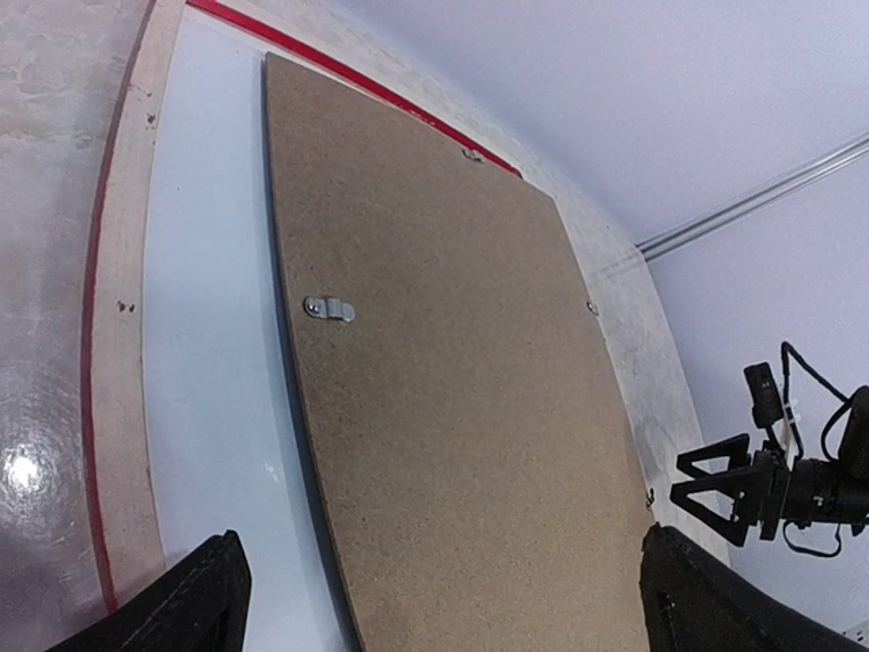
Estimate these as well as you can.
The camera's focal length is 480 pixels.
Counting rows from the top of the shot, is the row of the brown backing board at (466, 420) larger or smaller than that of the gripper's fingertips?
Smaller.

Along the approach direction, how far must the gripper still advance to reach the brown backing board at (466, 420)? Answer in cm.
11.1cm.

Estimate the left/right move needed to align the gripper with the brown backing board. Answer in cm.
Right: 1.3cm.

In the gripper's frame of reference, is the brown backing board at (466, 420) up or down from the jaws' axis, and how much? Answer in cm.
Down: 4.5cm.

